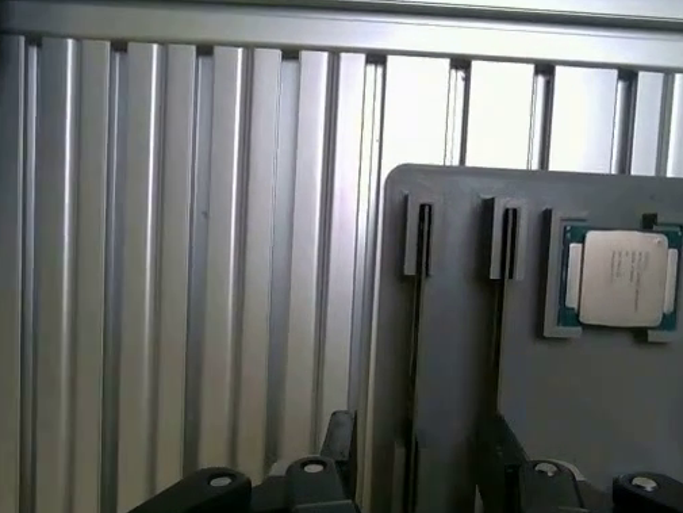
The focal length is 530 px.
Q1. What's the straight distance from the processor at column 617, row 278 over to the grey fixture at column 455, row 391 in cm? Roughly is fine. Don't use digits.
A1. Nine centimetres

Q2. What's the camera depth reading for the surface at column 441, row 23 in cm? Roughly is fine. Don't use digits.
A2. Twenty-five centimetres

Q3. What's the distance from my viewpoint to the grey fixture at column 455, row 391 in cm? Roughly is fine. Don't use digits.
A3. Twenty-four centimetres

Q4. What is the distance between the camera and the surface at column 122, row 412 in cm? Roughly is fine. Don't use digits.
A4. Twenty-six centimetres

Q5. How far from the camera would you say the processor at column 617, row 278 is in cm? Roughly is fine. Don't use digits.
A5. Twenty-three centimetres

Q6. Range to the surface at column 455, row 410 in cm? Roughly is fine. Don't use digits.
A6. Twenty-four centimetres

